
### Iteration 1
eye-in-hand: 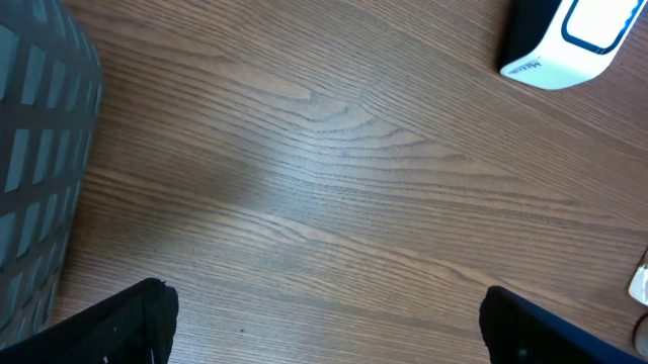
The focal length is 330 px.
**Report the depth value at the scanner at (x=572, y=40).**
30.3 centimetres


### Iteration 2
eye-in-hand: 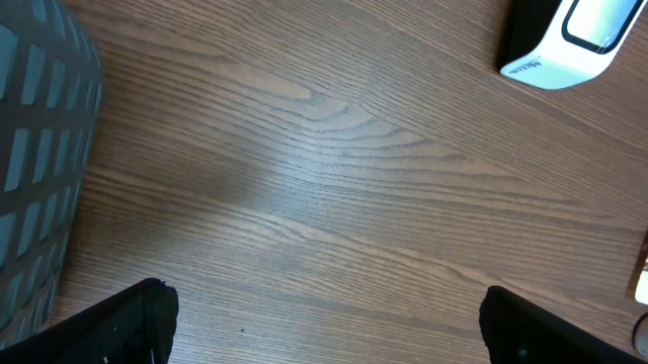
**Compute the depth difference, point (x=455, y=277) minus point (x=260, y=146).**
7.9 centimetres

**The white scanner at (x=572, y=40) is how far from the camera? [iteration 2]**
30.2 centimetres


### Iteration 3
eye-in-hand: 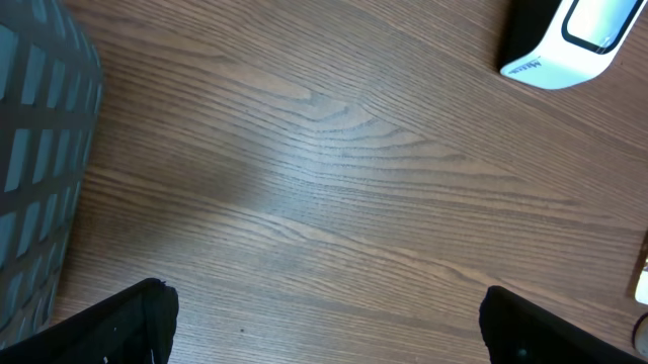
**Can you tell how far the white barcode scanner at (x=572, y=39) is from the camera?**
30.2 centimetres

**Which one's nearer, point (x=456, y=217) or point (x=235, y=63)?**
point (x=235, y=63)

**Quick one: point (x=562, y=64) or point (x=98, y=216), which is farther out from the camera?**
point (x=562, y=64)

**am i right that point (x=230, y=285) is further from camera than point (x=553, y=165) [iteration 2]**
no

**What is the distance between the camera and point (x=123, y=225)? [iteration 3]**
27.7 centimetres

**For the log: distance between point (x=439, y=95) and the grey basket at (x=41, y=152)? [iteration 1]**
32.8 centimetres

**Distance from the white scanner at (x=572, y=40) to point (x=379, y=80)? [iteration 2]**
18.1 centimetres

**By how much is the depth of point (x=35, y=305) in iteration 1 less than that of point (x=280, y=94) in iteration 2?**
9.2 centimetres

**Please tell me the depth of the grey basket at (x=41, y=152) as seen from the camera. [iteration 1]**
15.7 centimetres

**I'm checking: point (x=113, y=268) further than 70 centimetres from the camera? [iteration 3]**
no

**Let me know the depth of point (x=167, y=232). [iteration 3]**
28.7 centimetres

